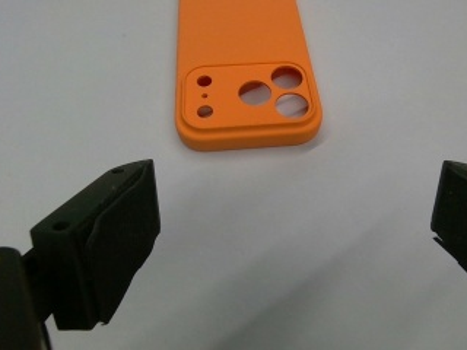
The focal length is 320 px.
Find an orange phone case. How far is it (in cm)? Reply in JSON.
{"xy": [248, 104], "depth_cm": 16.8}
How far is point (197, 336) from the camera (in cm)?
12.4
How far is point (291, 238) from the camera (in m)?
0.14
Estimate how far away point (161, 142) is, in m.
0.16
